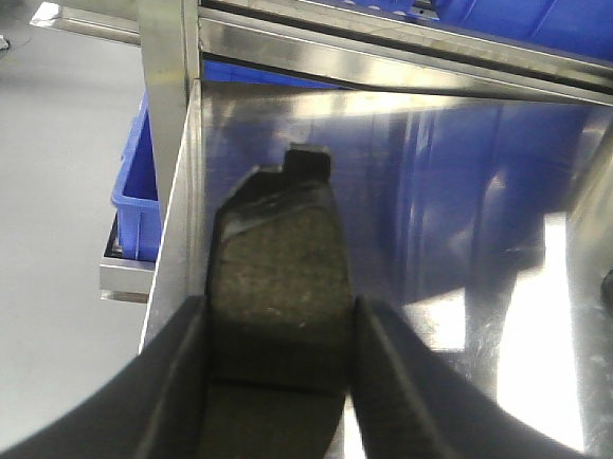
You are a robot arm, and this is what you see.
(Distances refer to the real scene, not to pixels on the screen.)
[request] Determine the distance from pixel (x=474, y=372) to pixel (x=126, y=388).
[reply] 33.4 cm.
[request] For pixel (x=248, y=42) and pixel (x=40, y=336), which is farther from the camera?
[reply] Pixel (x=40, y=336).
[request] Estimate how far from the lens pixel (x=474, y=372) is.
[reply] 37.3 cm.
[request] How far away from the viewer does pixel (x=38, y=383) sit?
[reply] 113.4 cm.
